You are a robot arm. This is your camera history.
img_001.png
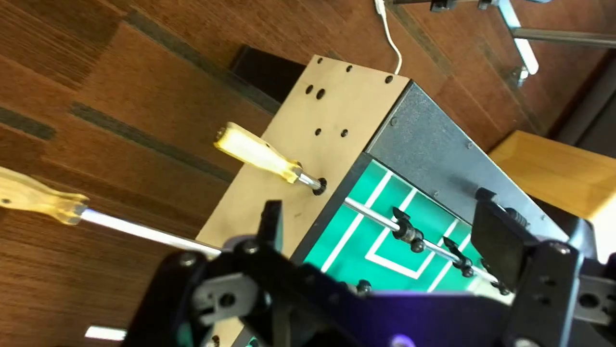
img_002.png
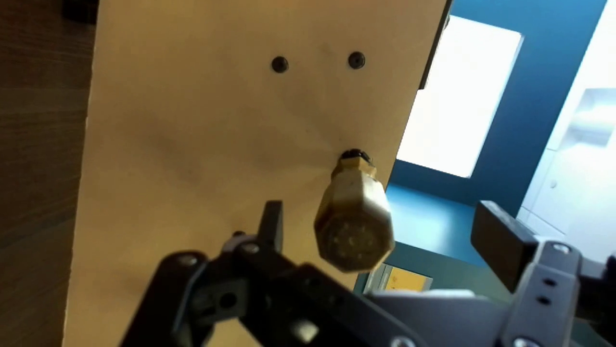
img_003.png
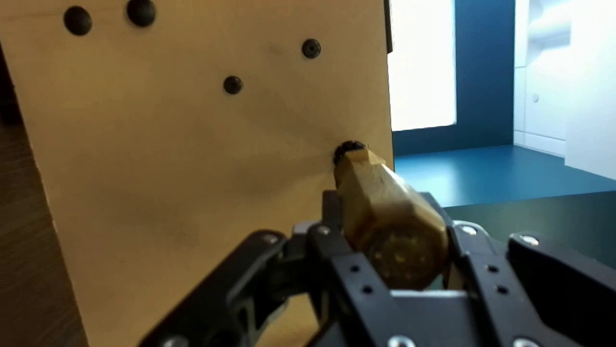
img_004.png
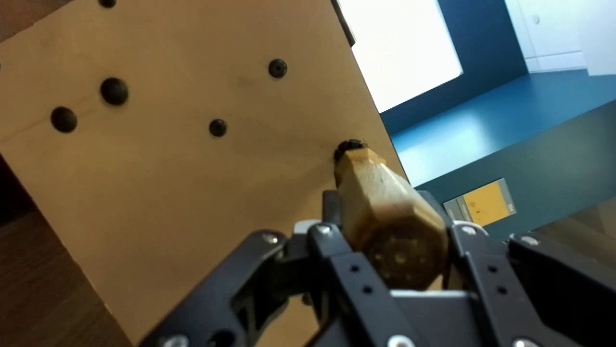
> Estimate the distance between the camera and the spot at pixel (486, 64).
329.1 centimeters
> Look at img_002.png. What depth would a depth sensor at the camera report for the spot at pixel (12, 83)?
86.8 centimeters
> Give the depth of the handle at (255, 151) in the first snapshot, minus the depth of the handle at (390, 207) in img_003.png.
32.8 centimeters
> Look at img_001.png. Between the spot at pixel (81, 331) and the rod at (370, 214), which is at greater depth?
the spot at pixel (81, 331)
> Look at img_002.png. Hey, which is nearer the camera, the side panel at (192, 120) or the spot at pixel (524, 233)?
the spot at pixel (524, 233)
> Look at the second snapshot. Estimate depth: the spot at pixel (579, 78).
302.4 centimeters
